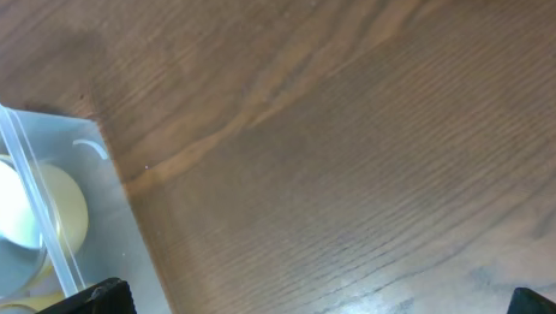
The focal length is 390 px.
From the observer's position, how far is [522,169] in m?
0.260

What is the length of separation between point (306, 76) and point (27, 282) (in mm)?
272

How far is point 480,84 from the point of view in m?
0.267

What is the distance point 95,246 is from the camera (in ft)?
1.106

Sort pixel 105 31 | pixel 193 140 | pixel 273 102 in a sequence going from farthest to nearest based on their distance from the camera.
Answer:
1. pixel 105 31
2. pixel 193 140
3. pixel 273 102

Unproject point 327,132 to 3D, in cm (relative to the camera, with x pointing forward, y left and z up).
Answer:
(30.6, -3.9, 1.9)

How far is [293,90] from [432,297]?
0.638 feet

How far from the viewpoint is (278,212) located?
12.77 inches

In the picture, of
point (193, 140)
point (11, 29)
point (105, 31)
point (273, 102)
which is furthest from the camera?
point (11, 29)

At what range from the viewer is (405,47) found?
0.928 ft

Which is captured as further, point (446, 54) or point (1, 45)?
point (1, 45)

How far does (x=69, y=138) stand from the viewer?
35.7 cm

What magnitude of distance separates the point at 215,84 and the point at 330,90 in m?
0.099

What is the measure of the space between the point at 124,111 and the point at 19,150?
0.110 metres

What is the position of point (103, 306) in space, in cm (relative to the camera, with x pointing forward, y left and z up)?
(9.0, 3.9, -3.4)

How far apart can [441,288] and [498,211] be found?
0.072 metres

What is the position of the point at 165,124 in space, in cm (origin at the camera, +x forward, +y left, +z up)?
(35.5, 9.8, 2.8)

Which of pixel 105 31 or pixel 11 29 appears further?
pixel 11 29

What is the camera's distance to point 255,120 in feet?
1.070

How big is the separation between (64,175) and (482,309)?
0.345 meters

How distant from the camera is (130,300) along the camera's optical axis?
102 mm

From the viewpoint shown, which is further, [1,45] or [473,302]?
[1,45]

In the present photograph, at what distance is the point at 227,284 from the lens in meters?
0.344
